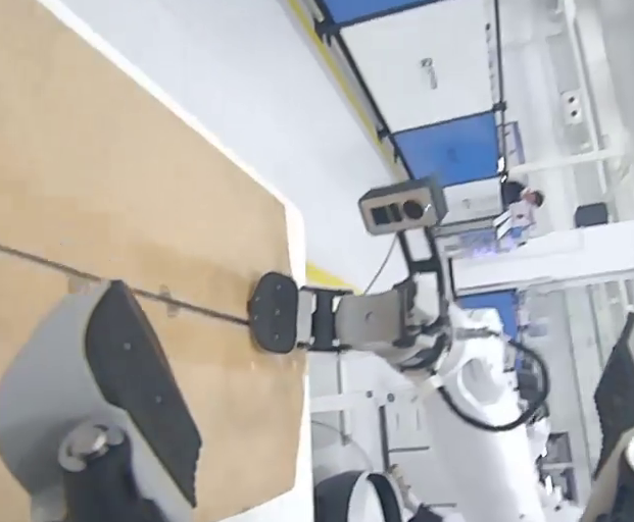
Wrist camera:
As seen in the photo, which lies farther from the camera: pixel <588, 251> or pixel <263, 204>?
Pixel <588, 251>.

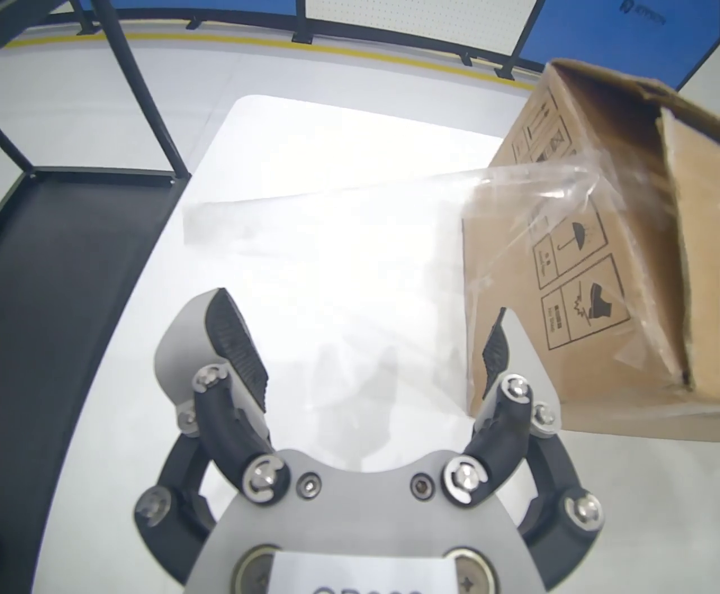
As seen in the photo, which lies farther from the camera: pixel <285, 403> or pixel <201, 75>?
Pixel <201, 75>.

